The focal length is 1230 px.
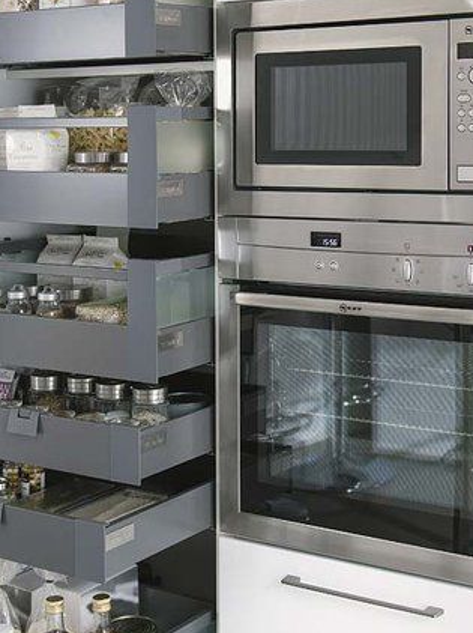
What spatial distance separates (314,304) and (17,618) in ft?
2.76

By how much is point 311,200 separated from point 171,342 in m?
0.35

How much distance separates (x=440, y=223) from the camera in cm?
200

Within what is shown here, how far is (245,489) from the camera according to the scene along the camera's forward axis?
227cm

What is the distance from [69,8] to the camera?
7.15 ft

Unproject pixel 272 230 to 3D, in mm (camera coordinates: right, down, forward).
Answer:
(64, -152, 2167)

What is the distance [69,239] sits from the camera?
2465mm

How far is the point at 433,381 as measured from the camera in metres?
2.06

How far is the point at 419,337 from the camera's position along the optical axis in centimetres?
206

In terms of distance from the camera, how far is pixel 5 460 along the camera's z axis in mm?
2444

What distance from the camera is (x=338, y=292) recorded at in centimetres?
213

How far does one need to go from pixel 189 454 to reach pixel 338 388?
1.02 ft

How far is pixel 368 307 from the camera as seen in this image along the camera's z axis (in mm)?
2066

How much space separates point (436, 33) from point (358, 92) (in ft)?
0.55

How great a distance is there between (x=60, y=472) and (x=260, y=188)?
0.76 metres

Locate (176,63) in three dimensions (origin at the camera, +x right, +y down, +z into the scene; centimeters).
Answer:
(-11, -48, 231)

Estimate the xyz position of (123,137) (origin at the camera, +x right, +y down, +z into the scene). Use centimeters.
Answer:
(-21, -33, 223)

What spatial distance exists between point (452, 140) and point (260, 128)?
366 mm
